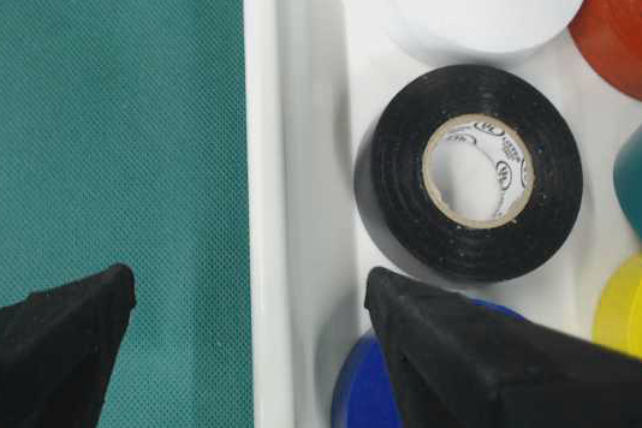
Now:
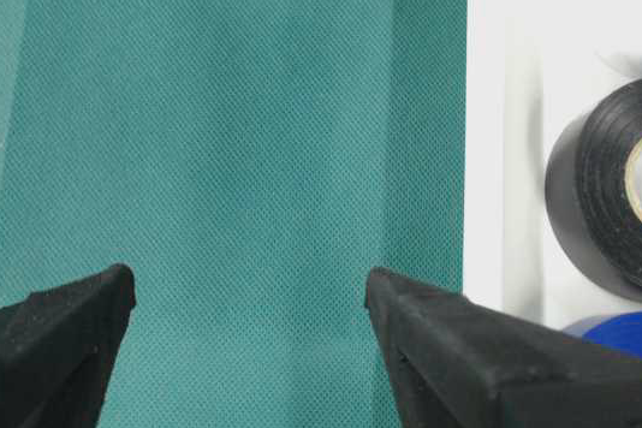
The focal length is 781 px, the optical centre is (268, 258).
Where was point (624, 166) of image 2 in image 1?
[421, 157]
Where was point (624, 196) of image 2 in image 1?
[422, 187]
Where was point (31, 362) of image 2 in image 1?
on the gripper
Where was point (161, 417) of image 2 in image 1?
out of view
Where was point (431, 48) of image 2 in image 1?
[233, 51]
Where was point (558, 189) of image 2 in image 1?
[364, 182]
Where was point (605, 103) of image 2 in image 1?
[399, 96]
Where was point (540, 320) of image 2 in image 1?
[356, 314]
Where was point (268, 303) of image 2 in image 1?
hidden
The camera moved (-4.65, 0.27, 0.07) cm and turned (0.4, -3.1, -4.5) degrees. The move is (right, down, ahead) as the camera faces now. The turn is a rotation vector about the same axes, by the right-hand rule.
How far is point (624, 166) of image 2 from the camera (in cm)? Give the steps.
Match in image 1: (421, 157)
Lens distortion: small
Corrected for the turn = (421, 157) rotated by (-0.4, 3.1, 4.5) degrees = (473, 175)
Parallax in x = 473 - 624 = -151 px
Pixels from centre = 473 - 268 = 205 px
Depth = (focal length · move right - pixels from centre · move ahead) / parallax = (781 · (-4.65) - 205 · 0.07) / (-151) = (-3631.65 - 14.35) / (-151) = -3646 / (-151) = 24.1 cm
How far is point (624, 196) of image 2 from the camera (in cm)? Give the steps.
Match in image 1: (422, 187)
Lens distortion: small
Corrected for the turn = (422, 187) rotated by (-0.4, 3.1, 4.5) degrees = (471, 206)
Parallax in x = 471 - 624 = -153 px
Pixels from centre = 471 - 268 = 203 px
Depth = (focal length · move right - pixels from centre · move ahead) / parallax = (781 · (-4.65) - 203 · 0.07) / (-153) = (-3631.65 - 14.21) / (-153) = -3645.86 / (-153) = 23.8 cm
